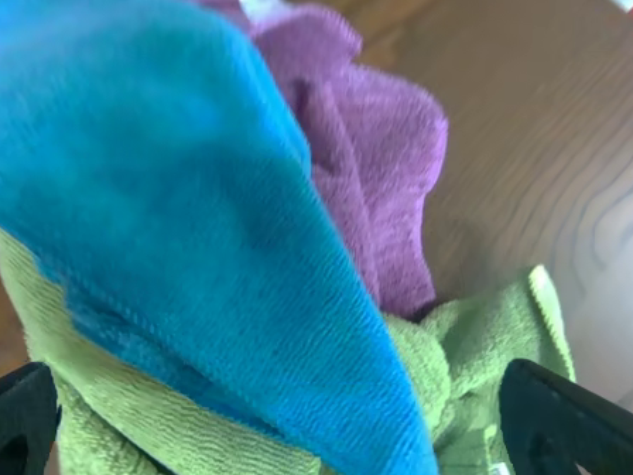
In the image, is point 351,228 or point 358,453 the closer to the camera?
point 358,453

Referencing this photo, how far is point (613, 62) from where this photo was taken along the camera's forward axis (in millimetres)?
343

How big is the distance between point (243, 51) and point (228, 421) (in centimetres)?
12.6

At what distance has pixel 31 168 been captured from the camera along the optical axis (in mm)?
132

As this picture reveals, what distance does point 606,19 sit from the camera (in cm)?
35.5

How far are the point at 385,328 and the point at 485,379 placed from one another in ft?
0.323

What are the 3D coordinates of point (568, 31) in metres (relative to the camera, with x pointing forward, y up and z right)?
(0.343, 0.148, 0.180)

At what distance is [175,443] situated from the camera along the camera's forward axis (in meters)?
0.152

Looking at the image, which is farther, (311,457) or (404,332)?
(404,332)

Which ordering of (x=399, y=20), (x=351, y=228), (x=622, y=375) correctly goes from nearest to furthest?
(x=351, y=228) → (x=622, y=375) → (x=399, y=20)

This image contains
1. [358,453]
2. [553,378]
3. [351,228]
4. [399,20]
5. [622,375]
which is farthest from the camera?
[399,20]

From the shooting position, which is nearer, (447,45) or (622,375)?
(622,375)

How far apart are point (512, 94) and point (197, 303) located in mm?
269

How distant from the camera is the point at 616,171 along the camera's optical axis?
313 millimetres

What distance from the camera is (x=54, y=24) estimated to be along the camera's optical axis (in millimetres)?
153

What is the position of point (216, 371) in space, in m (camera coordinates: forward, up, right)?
(0.134, -0.040, -0.030)

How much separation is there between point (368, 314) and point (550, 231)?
0.192m

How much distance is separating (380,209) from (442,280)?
0.065 meters

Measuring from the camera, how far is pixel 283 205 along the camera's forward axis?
0.480 feet

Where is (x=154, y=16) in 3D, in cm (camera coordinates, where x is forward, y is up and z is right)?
(15.0, 7.5, -5.5)

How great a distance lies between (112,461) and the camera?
15.4 cm

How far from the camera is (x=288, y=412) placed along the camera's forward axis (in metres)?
0.137

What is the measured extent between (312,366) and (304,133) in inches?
4.48
